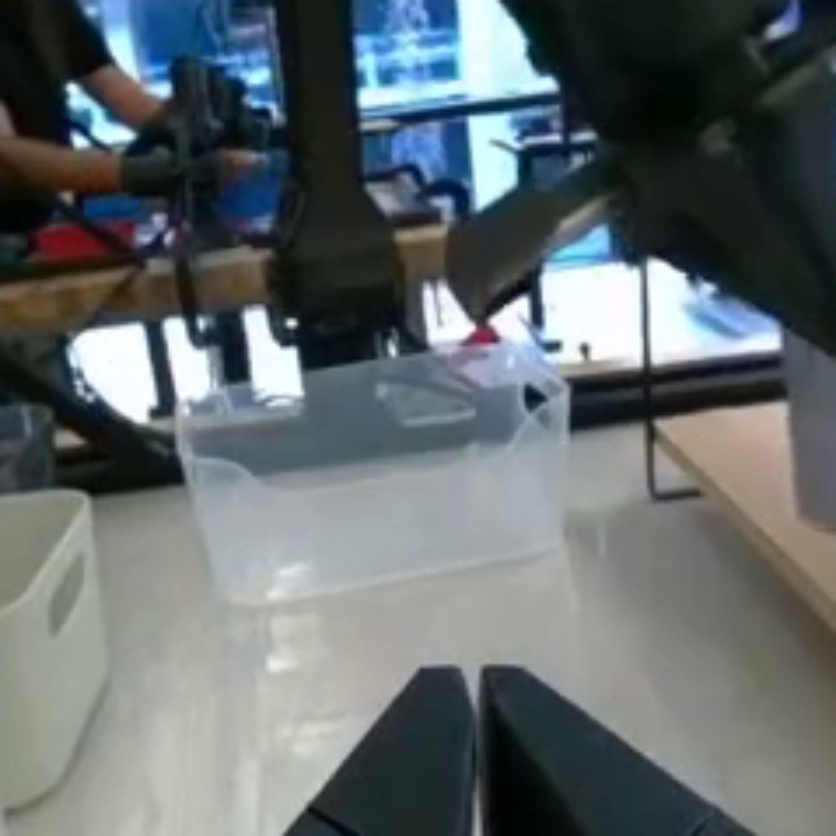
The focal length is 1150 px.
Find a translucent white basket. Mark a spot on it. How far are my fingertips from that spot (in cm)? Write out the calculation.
Where the fingertips would meet: pixel (502, 740), depth ≈ 10.9 cm
Translucent white basket: pixel (372, 484), depth ≈ 57.0 cm
Ahead = object depth - fingertip depth = 57.0 - 10.9 = 46.1 cm
Right of the fingertips ≈ -2.0 cm
Down from the fingertips ≈ -4.8 cm
Distance = √(ahead² + right² + down²) = √(46.1² + (-2.0)² + (-4.8)²) = 46.4 cm
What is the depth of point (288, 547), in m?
0.581
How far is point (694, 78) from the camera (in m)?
0.307
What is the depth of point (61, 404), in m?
0.783
